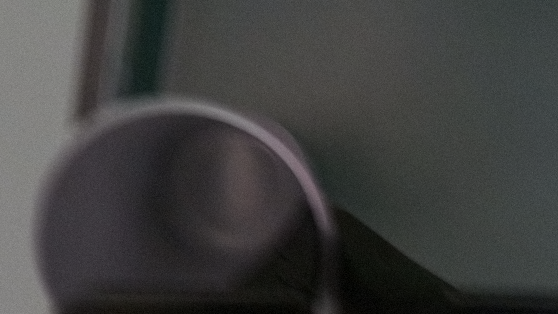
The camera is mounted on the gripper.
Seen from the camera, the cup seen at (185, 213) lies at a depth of 6.1 inches.
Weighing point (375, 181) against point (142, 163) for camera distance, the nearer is point (142, 163).
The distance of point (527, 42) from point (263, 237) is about 6.4 inches.
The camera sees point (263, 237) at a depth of 6.0 inches.
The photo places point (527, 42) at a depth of 6.5 inches.
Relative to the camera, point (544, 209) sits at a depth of 6.4 inches.
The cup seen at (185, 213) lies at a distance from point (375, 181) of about 3.9 inches.
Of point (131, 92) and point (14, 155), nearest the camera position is point (131, 92).
